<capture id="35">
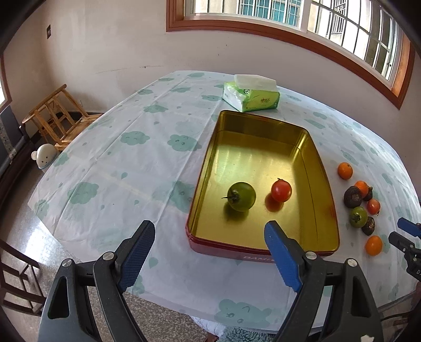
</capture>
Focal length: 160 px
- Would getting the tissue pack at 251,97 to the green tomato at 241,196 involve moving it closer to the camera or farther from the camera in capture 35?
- closer
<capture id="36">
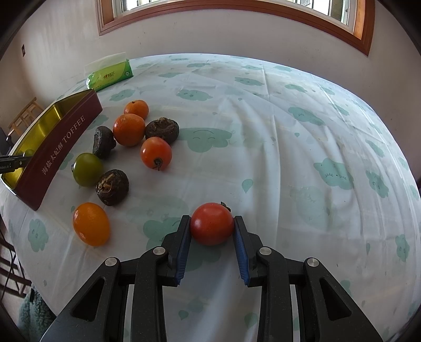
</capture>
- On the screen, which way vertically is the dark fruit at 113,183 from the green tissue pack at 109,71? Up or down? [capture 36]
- down
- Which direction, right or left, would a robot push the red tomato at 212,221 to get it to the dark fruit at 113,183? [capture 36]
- left
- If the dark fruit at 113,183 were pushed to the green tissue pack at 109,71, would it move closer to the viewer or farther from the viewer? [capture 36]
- farther
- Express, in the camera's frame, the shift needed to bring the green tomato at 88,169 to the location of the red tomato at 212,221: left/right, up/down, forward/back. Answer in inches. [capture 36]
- 4.9 in right, 1.5 in down, 1.0 in back
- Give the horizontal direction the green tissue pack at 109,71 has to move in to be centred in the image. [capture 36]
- right
